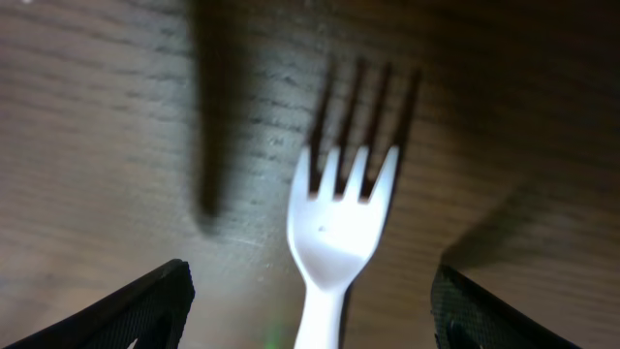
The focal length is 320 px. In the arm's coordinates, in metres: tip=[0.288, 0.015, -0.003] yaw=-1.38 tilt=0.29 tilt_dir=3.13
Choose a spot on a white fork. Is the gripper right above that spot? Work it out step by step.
White fork: pixel (334, 226)
Where the gripper would land: (307, 275)
Offset right in the image ≈ 0.007 m
Offset up in the image ≈ 0.019 m
Image right, in the arm's axes = (cos(yaw), sin(yaw)) = (cos(-1.38), sin(-1.38)) = (0.190, -0.982)
Image up, in the arm's axes = (-sin(yaw), cos(yaw)) = (0.982, 0.190)
Move = offset right × image right + offset up × image up = 0.007 × (0.190, -0.982) + 0.019 × (0.982, 0.190) = (0.020, -0.003) m
New position = tip + move = (0.288, 0.015) + (0.020, -0.003) = (0.308, 0.012) m
Length of the move = √(0.020² + (-0.003)²) = 0.02022 m
Lined up (within 0.02 m)? 0.02022 ≥ 0.02, so no
